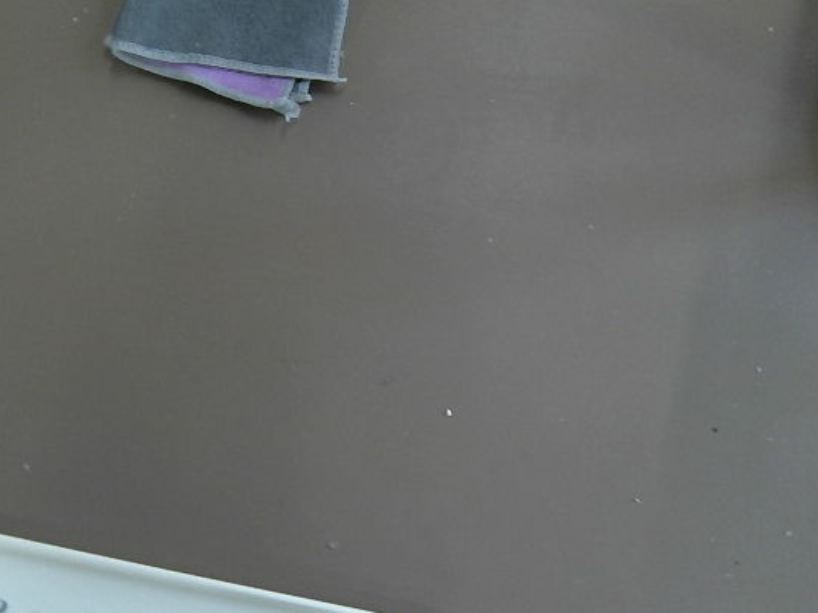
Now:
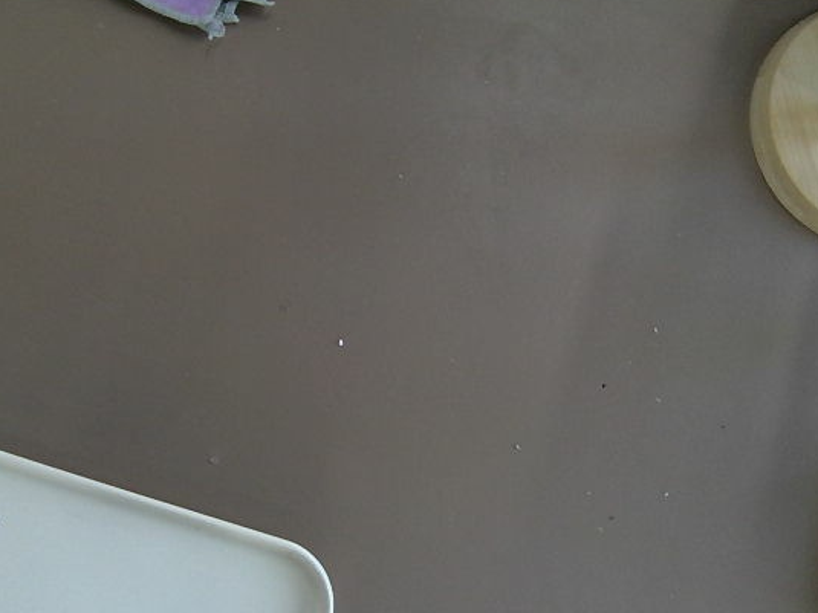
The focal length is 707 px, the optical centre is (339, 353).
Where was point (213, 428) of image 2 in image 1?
[328, 513]
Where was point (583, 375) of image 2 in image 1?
[692, 422]
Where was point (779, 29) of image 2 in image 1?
out of view
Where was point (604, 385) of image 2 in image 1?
[715, 431]
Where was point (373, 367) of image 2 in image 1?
[483, 434]
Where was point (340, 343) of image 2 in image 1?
[448, 413]
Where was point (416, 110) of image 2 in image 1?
[496, 172]
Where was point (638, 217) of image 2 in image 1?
[727, 259]
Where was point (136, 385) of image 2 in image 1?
[245, 476]
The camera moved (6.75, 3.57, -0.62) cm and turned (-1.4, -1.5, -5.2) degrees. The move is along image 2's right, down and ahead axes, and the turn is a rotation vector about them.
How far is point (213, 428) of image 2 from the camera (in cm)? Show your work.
Match in image 1: (328, 513)
Lens distortion: small
With the camera's turn undone = (328, 513) rotated by (1.4, 1.5, 5.2) degrees = (333, 494)
Parallax in x = 333 - 213 = 120 px
Pixels from centre = 333 - 339 = -6 px
Depth = (focal length · move right - pixels from centre · move ahead) / parallax = (707 · 6.75 - (-6) · (-0.62)) / 120 = (4772.25 - 3.72) / 120 = 4768.53 / 120 = 39.7 cm
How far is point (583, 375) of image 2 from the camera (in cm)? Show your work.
Match in image 1: (692, 422)
Lens distortion: small
With the camera's turn undone = (692, 422) rotated by (1.4, 1.5, 5.2) degrees = (707, 438)
Parallax in x = 707 - 583 = 124 px
Pixels from centre = 707 - 339 = 368 px
Depth = (focal length · move right - pixels from centre · move ahead) / parallax = (707 · 6.75 - 368 · (-0.62)) / 124 = (4772.25 - (-228.16)) / 124 = 5000.41 / 124 = 40.3 cm
